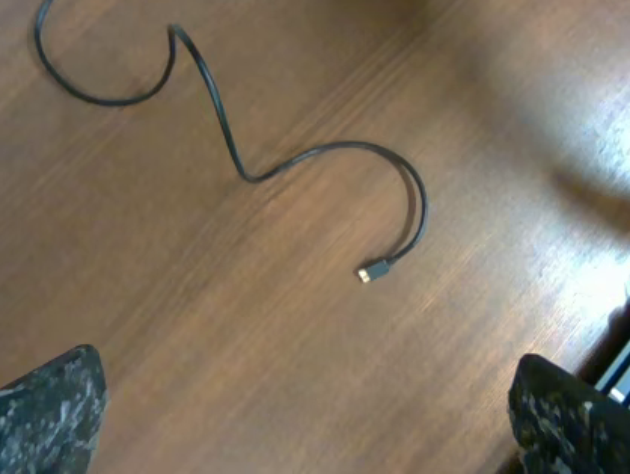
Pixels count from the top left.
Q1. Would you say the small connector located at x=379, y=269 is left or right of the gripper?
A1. right

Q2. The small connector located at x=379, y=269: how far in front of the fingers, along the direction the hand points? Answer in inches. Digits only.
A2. 12.5

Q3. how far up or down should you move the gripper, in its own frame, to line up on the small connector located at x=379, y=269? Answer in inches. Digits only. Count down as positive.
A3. 7.4

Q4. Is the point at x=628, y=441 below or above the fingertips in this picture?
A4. below

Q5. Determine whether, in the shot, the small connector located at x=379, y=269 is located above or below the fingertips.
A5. above

